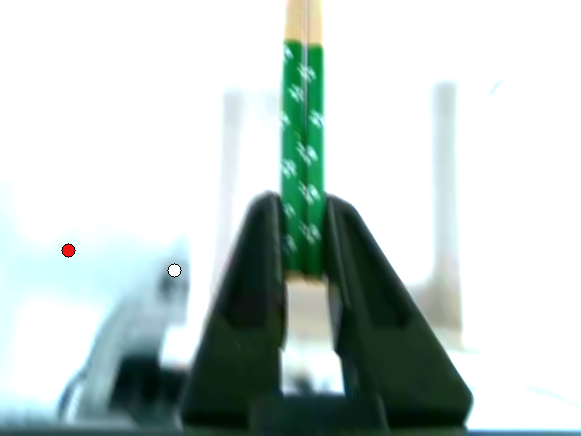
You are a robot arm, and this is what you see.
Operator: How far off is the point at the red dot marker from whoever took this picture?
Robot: 109.3 centimetres
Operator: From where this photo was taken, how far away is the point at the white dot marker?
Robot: 103.9 centimetres
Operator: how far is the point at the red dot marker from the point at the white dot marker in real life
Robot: 33.3 centimetres
